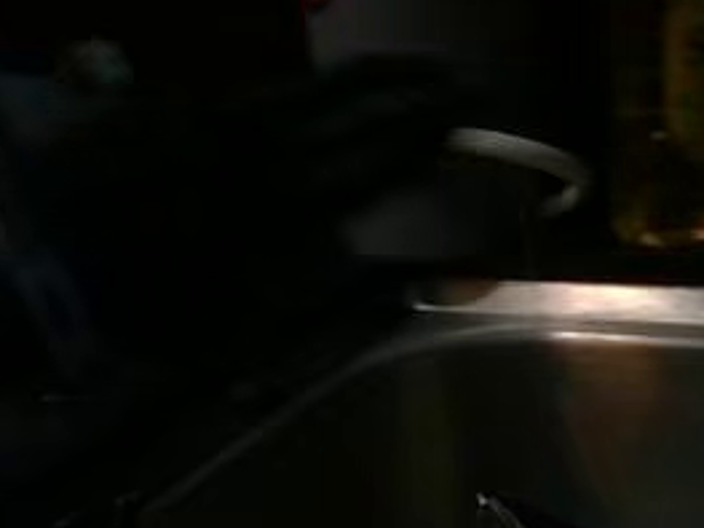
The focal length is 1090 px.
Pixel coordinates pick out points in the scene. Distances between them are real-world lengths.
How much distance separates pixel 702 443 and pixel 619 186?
0.421ft

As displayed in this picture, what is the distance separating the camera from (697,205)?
1.749 ft

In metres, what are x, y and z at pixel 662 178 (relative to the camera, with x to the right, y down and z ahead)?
(0.142, -0.039, 0.531)

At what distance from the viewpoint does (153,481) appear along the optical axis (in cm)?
43.3

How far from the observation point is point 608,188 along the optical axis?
56.1cm

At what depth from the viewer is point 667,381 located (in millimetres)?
507

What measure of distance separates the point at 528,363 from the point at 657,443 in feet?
0.23

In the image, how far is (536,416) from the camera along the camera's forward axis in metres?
0.54

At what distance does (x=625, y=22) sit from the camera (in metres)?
0.51

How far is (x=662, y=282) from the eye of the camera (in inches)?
20.68

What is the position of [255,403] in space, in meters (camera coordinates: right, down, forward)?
(-0.044, 0.062, 0.490)

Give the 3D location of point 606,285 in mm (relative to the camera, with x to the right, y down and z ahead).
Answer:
(119, 11, 535)

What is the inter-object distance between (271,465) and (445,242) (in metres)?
0.16

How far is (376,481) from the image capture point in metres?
0.54

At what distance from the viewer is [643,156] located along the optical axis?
1.741 ft

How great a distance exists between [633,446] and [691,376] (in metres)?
0.05

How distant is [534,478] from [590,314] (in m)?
0.09

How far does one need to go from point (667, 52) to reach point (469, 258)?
0.446 ft
